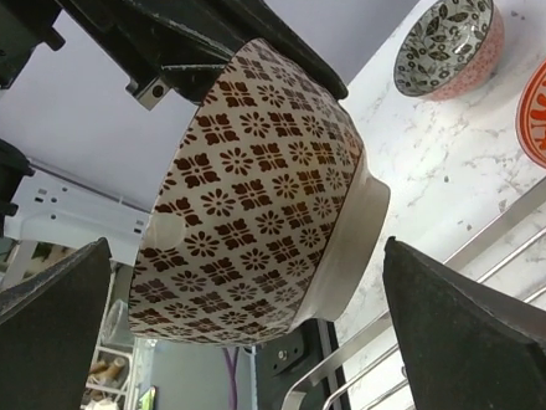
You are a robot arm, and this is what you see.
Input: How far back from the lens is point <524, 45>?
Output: 451 millimetres.
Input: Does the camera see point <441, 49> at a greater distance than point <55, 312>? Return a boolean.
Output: True
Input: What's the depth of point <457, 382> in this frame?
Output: 101 millimetres.
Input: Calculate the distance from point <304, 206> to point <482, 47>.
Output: 355 millimetres.
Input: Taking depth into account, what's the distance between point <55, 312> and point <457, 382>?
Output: 86 millimetres.
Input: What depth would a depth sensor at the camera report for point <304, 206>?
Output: 137 millimetres.
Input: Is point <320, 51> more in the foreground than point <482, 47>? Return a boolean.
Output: False
